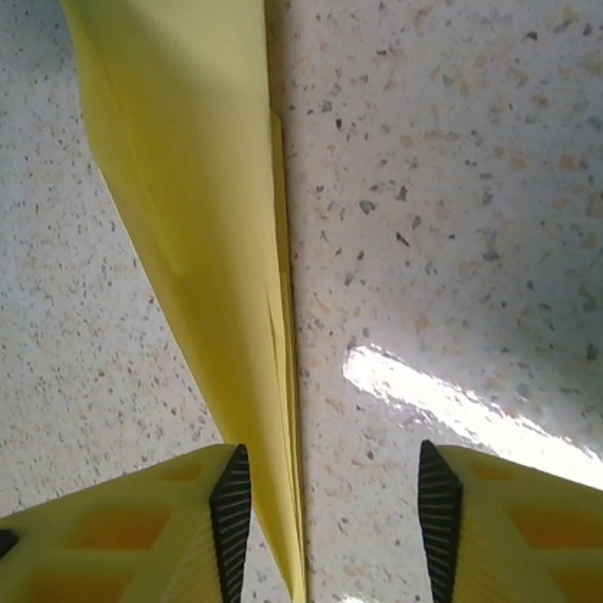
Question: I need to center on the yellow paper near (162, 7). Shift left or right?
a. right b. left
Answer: b. left

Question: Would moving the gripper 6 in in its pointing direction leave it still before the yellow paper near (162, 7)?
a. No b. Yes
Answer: a. No

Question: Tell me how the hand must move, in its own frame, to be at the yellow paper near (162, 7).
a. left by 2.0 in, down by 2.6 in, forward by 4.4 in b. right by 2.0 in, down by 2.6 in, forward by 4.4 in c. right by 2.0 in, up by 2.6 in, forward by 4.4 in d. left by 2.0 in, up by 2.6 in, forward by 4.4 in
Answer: d. left by 2.0 in, up by 2.6 in, forward by 4.4 in

